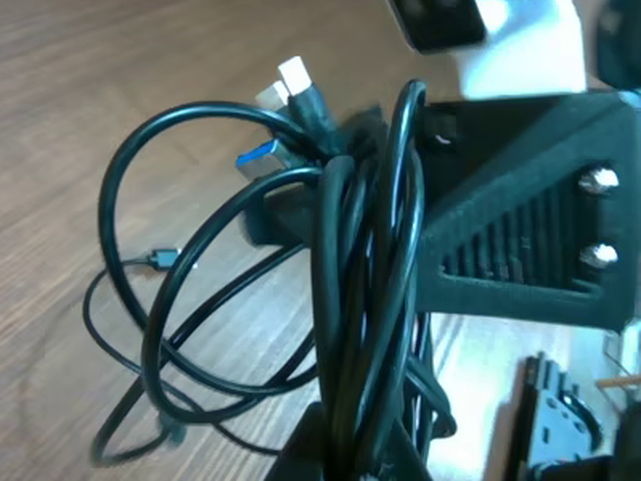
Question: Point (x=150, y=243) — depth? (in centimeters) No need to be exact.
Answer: 36 centimeters

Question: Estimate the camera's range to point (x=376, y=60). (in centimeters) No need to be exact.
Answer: 64 centimeters

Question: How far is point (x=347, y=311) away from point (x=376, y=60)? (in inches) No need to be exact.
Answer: 23 inches

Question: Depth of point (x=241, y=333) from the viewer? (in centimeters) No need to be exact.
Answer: 37 centimeters

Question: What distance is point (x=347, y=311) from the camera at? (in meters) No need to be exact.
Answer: 0.09 meters

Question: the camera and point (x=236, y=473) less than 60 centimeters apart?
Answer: yes

